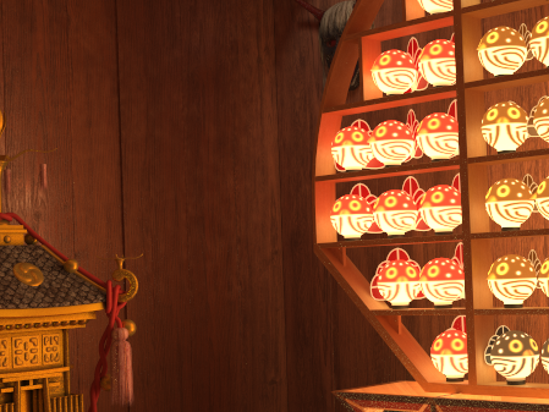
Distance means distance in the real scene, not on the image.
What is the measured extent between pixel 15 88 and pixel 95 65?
1.15 ft

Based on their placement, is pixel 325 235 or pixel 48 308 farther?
pixel 325 235

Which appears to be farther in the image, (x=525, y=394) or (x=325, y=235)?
(x=325, y=235)

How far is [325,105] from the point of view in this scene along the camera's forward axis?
3547 mm

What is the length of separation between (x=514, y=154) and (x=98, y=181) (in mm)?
1590

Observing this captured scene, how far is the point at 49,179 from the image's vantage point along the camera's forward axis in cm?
378

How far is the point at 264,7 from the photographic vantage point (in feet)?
15.0

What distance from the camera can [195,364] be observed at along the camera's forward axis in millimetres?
4174

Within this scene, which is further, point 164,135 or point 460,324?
point 164,135

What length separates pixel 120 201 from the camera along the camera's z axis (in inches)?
157

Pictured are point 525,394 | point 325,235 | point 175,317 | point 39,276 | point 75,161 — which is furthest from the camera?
point 175,317

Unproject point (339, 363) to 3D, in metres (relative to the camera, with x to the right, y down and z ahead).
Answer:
(0.26, 0.63, 4.31)

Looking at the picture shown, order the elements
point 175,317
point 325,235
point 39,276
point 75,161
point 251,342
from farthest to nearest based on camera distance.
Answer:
point 251,342
point 175,317
point 75,161
point 325,235
point 39,276

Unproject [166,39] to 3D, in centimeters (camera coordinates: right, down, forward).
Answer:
(-41, -64, 419)

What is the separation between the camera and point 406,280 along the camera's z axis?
130 inches

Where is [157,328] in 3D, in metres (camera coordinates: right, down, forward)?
(-0.44, 0.46, 4.06)

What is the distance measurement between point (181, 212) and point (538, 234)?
1.64m

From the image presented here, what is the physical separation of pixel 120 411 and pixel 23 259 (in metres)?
0.95

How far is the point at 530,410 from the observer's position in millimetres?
2811

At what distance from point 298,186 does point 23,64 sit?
1268 mm

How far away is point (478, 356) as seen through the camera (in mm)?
3100

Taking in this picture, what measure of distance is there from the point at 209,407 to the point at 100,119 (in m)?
1.19

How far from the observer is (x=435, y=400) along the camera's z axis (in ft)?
9.95
